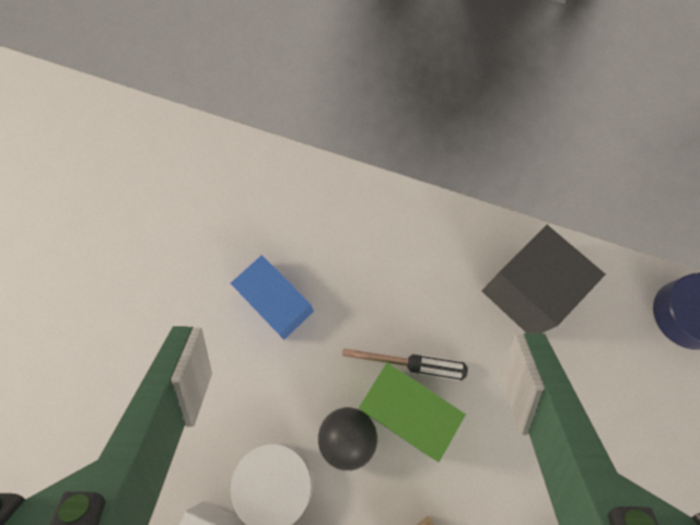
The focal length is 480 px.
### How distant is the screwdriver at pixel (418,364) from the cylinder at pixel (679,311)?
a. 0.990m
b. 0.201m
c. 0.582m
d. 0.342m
b

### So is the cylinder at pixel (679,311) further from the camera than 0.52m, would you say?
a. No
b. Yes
a

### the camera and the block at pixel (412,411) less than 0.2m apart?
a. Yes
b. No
b

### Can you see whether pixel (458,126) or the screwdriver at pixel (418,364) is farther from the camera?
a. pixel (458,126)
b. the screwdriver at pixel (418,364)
a

